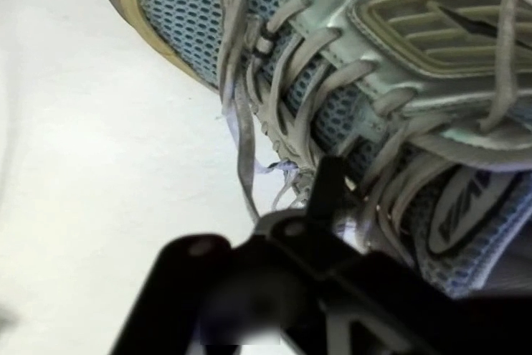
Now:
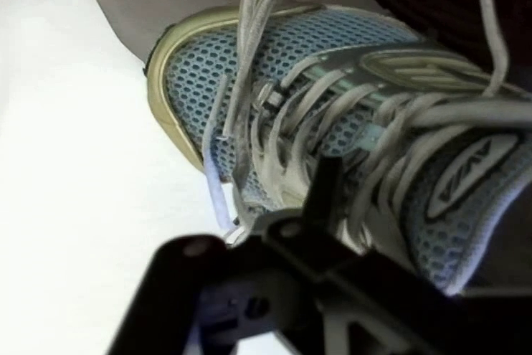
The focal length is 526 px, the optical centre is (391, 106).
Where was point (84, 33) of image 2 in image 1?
[87, 18]
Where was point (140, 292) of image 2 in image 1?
on the gripper
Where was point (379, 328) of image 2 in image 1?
on the gripper
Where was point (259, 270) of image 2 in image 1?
on the gripper
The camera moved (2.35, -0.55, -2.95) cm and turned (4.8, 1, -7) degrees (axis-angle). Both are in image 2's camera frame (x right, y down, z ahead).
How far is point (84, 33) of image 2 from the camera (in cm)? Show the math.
In image 1: (87, 18)
Lens distortion: small
Corrected for the turn = (87, 18) rotated by (-4.8, -1, 7) degrees = (89, 25)
Parallax in y = 25 − 33 = -8 px, too small to triangulate
Depth ≈ 72.9 cm
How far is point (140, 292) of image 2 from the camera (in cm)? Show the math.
In image 1: it moves with the camera, so can't triangulate
Depth ≈ 9.4 cm
